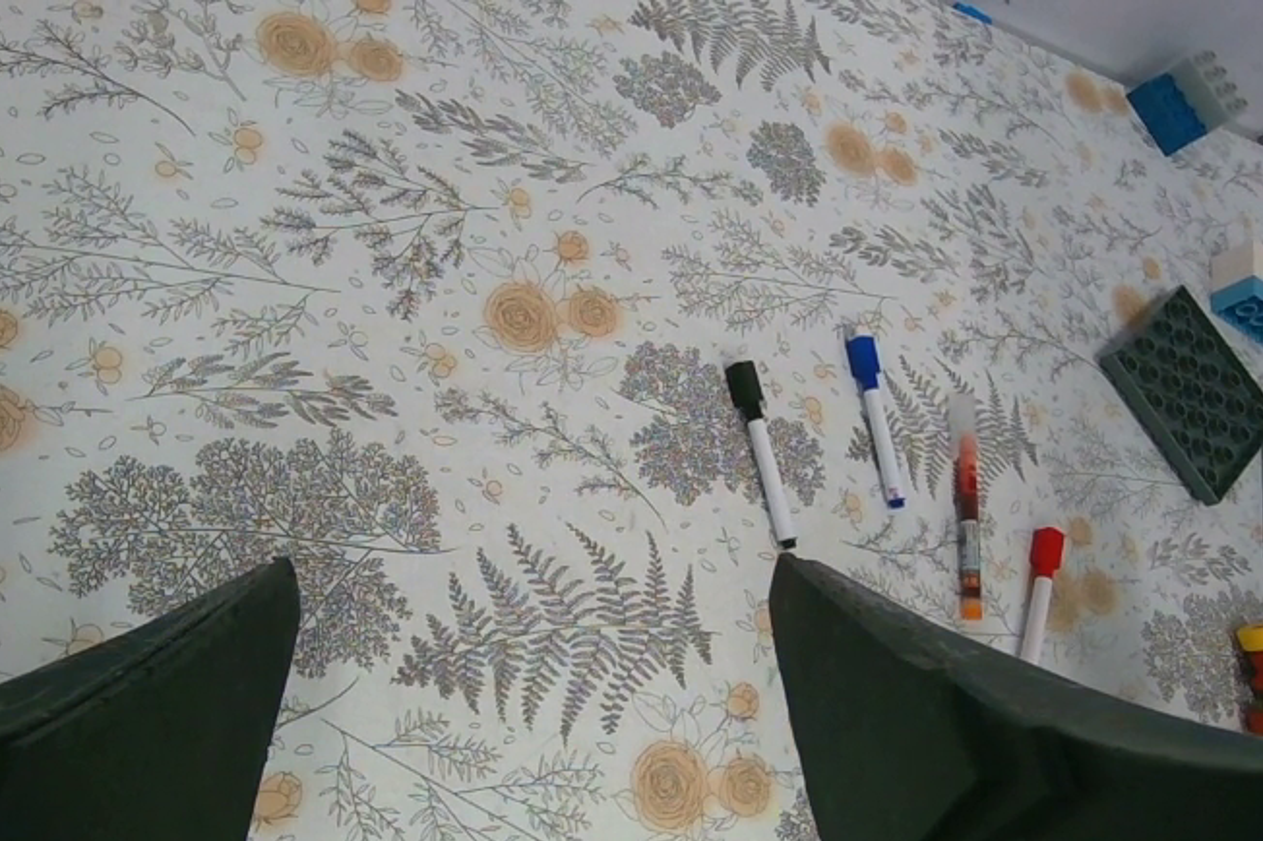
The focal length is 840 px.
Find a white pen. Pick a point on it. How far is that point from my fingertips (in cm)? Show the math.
Where the fingertips would meet: at (533, 579), depth ≈ 14.9 cm
White pen: at (859, 347), depth ≈ 49.4 cm
Forward = object depth - fingertip depth = 49.4 - 14.9 = 34.5 cm
Right of the fingertips ≈ 18.8 cm
Down from the fingertips ≈ -9.4 cm
Distance = √(forward² + right² + down²) = √(34.5² + 18.8² + (-9.4)²) = 40.4 cm
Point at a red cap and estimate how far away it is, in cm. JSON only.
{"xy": [1047, 537], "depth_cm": 50.6}
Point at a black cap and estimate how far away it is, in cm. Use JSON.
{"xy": [739, 373], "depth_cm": 45.4}
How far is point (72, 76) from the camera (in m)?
0.377
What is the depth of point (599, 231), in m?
0.459
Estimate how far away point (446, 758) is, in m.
0.351
